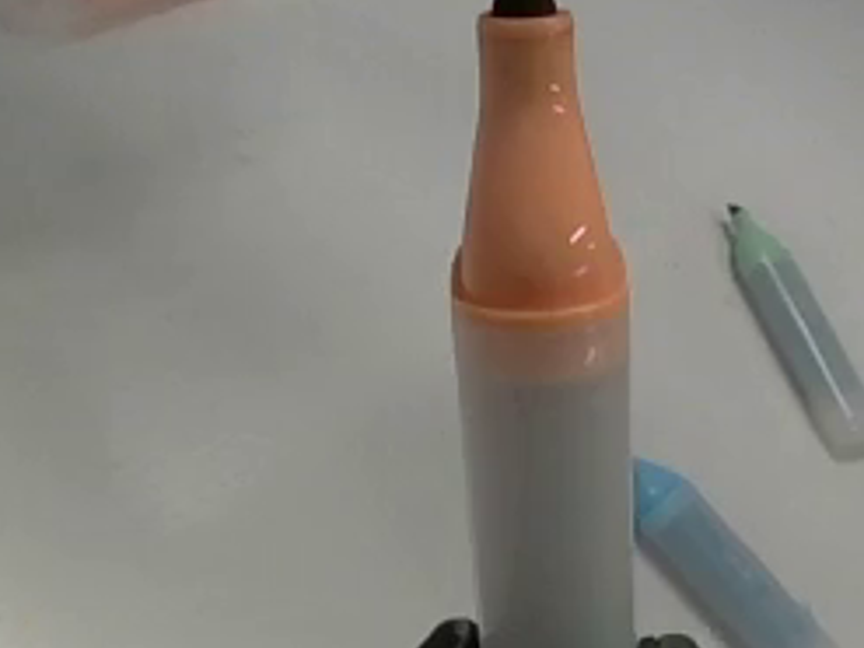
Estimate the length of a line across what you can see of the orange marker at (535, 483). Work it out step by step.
Physical size ≈ 1.3 cm
Edges: (470, 485), (631, 481)
Apparent size = √((631 − 470)² + (485 − 481)²) = 161 px
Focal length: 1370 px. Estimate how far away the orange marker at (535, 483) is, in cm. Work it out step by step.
Distance from the camera = focal length × physical size / apparent size = 1370 × 1.3 / 161 = 11.1 cm
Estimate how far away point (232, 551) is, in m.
0.324
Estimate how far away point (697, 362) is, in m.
0.460
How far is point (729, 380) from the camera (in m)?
0.464
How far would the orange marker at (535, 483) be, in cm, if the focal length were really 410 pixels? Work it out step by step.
Distance from the camera = focal length × physical size / apparent size = 410 × 1.3 / 161 = 3.3 cm
